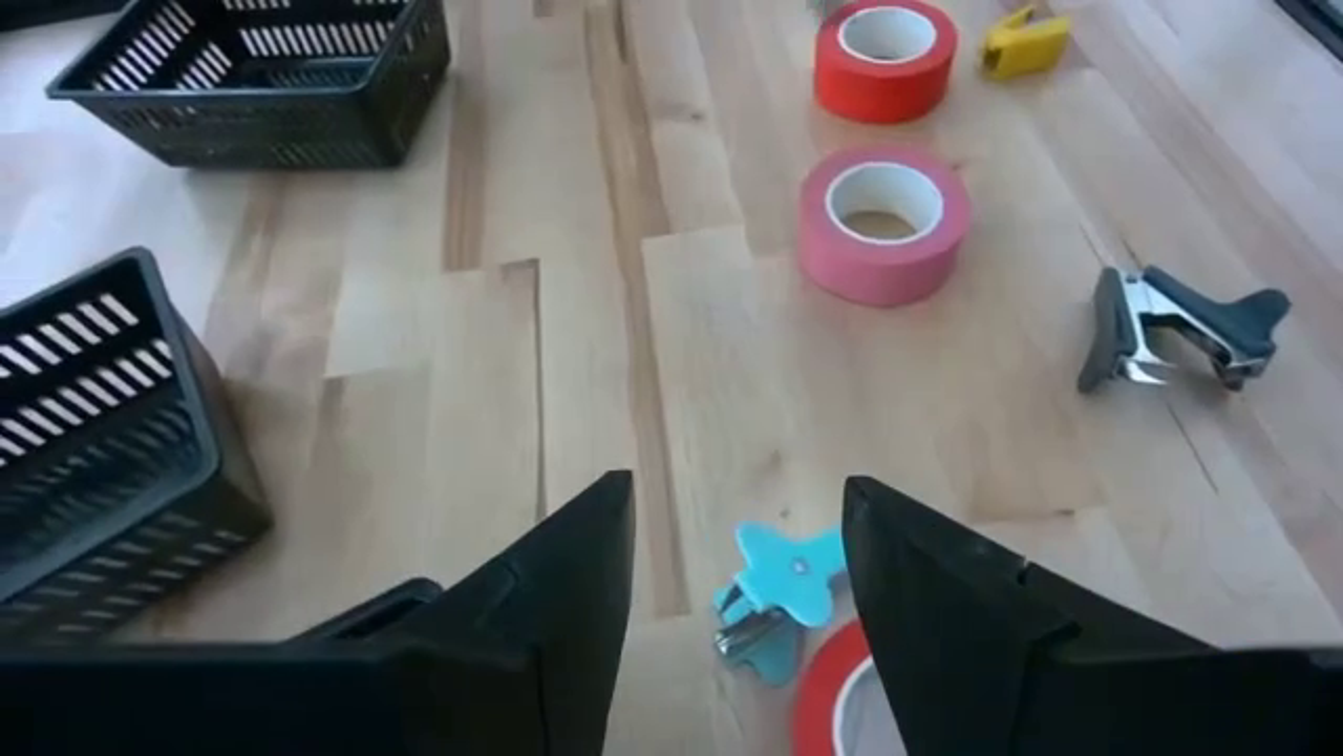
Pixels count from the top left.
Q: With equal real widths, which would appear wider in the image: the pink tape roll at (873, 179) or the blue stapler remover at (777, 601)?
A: the blue stapler remover
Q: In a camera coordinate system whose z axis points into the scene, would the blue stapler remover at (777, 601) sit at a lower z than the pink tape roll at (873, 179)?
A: yes
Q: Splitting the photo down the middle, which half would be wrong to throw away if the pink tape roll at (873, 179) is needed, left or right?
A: right
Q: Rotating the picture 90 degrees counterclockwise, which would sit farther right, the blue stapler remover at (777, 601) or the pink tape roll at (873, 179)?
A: the blue stapler remover
